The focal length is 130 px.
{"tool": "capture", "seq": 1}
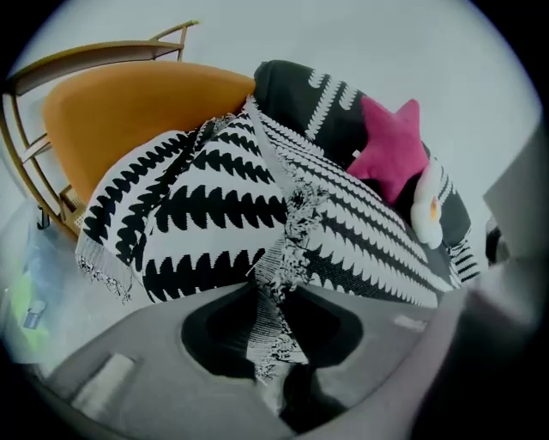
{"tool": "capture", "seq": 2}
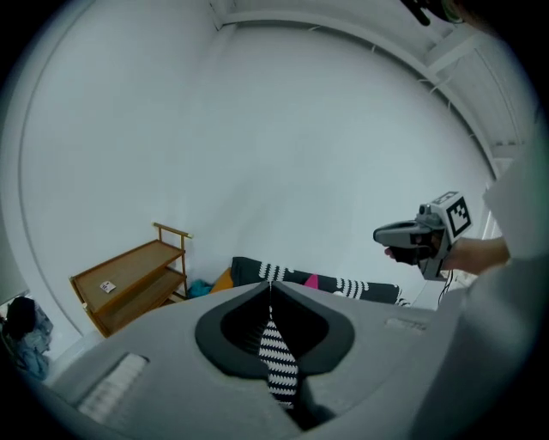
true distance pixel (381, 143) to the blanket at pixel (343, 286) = 119.0 cm
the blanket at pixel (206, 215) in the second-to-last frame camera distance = 11.4 cm
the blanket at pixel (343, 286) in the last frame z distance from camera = 91.8 cm
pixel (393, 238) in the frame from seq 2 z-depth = 18.5 cm
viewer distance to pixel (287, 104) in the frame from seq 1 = 38.3 cm
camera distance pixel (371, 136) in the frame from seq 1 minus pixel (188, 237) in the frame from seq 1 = 20.6 cm
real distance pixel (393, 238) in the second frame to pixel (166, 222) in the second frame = 136.1 cm
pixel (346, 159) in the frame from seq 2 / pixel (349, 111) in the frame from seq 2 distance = 40.8 cm
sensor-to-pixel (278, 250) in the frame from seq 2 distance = 92.1 cm
